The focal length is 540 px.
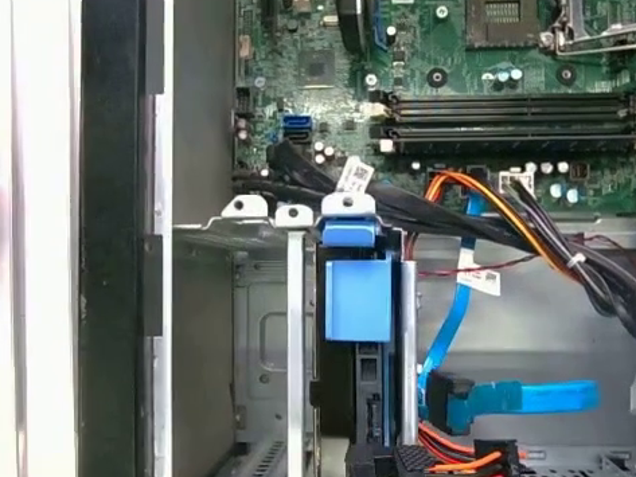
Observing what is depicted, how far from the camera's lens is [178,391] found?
0.740ft

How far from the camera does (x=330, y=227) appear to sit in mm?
171

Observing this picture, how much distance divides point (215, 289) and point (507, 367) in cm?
18.1

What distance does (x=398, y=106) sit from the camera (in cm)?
30.9

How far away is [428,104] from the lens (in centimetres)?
31.0

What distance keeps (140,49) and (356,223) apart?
3.42 inches

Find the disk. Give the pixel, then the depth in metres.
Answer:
(361,301), 0.173 metres

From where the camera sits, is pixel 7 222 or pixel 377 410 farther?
pixel 7 222

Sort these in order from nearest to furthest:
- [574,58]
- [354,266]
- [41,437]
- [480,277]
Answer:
[354,266] → [480,277] → [574,58] → [41,437]

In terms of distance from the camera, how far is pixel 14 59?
373 millimetres

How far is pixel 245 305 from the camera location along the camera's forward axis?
33.8 cm

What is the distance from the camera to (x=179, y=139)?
22.9cm

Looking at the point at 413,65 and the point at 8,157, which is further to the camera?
the point at 8,157

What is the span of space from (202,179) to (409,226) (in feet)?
0.333

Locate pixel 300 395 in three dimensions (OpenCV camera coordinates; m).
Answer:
(-0.006, 0.053, 0.177)

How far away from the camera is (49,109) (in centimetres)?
36.8

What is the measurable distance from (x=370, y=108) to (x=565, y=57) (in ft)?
0.396

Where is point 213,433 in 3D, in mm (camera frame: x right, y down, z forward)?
(-54, 101, 276)
